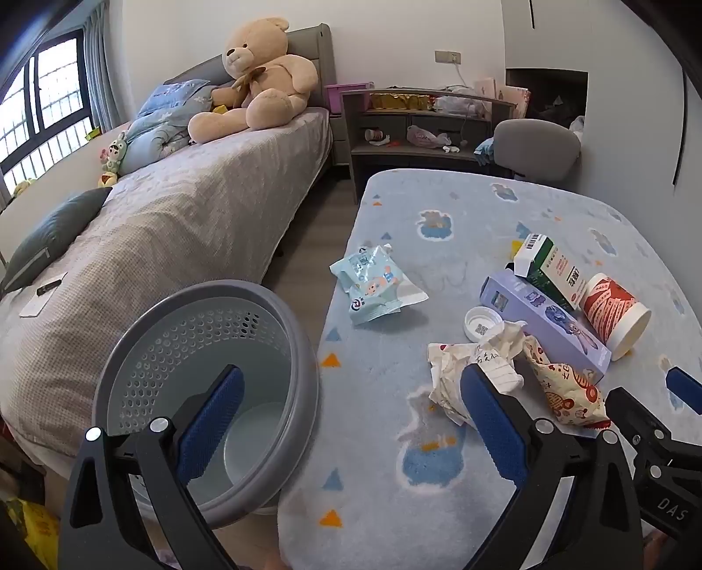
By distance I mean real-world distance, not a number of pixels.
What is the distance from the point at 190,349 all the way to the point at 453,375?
0.324 metres

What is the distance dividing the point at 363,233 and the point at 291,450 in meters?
0.290

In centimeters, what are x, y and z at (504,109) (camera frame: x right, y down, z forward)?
(71.2, -88.8, 87.9)

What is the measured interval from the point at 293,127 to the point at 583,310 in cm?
117.7

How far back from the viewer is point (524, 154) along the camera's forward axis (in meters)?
0.686

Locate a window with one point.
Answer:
[40,110]

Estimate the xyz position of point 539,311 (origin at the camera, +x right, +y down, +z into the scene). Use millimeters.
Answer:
(168, 10, 201)

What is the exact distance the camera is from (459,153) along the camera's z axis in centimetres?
108.1

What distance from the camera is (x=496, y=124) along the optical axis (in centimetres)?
105.7

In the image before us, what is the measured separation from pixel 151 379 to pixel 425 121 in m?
1.613

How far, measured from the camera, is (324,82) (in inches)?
50.31

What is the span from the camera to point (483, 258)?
1.022 feet

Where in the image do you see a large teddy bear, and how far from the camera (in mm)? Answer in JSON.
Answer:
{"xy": [259, 79], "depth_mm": 1058}

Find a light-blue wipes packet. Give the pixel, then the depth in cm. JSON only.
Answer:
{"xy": [377, 285], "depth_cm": 25.3}

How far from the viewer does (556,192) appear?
0.469 m

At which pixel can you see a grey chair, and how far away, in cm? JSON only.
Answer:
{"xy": [538, 149], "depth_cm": 64.5}

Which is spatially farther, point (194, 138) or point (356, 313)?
point (194, 138)

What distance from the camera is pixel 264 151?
784 millimetres

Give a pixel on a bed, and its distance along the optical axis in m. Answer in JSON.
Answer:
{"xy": [154, 228], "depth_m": 0.427}

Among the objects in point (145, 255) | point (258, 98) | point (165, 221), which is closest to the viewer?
point (145, 255)

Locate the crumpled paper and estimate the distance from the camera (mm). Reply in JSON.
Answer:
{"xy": [448, 370], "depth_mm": 191}

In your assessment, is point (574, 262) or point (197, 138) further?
point (197, 138)

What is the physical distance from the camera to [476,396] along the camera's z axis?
9.3 centimetres
